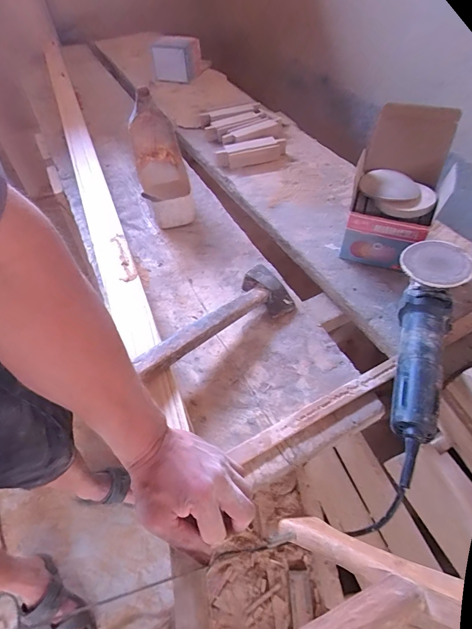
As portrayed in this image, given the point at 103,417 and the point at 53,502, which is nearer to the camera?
the point at 103,417

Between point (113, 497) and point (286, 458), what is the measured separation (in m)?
0.760

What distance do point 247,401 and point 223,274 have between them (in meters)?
0.262

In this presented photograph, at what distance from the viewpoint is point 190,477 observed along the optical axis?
329mm

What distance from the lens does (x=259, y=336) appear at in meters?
0.555

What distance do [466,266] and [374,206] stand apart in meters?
0.176

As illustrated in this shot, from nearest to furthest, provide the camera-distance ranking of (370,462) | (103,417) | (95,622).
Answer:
(103,417)
(370,462)
(95,622)

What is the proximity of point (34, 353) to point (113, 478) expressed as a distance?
34.94 inches

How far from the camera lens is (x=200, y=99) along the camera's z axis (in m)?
1.289

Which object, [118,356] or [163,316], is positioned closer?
[118,356]

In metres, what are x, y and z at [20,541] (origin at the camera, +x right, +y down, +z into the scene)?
(-0.621, 0.653, 0.986)

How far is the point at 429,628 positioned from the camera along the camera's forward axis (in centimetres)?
55.2

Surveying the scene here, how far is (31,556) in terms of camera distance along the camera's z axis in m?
0.940

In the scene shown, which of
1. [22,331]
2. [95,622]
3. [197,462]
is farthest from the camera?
[95,622]

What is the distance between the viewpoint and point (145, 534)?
99.1 centimetres

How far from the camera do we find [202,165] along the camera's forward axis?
0.984 meters

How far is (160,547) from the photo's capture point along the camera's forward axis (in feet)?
3.184

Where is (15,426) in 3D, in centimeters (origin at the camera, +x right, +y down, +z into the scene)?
(-35.4, 18.0, 55.0)

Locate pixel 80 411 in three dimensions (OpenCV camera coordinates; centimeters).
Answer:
(-13.4, 8.4, 29.5)

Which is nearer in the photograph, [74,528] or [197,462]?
[197,462]

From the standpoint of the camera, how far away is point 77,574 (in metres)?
0.943

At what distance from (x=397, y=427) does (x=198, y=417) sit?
10.01 inches

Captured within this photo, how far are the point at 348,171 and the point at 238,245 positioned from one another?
40.1 cm
